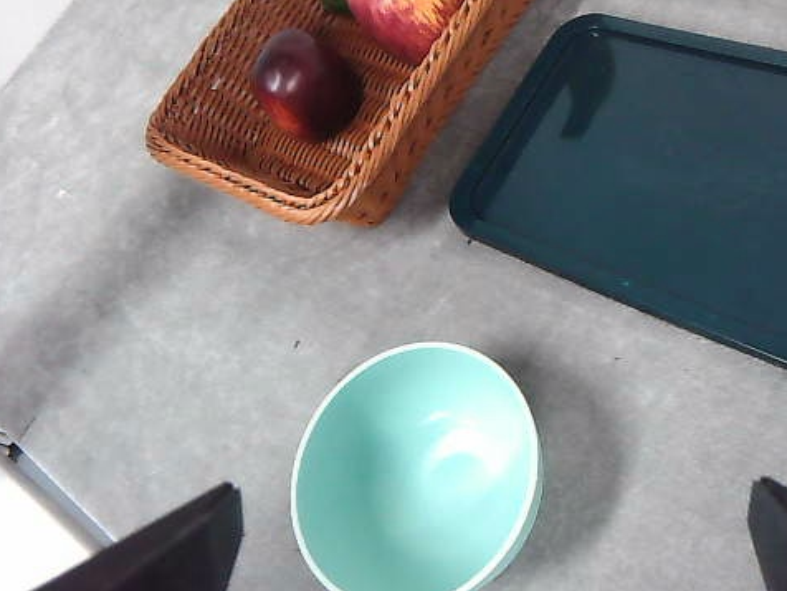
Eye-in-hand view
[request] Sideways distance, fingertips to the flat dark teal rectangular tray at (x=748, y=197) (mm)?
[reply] 127 mm right
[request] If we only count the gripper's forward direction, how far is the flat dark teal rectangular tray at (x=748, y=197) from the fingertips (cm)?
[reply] 27.2 cm
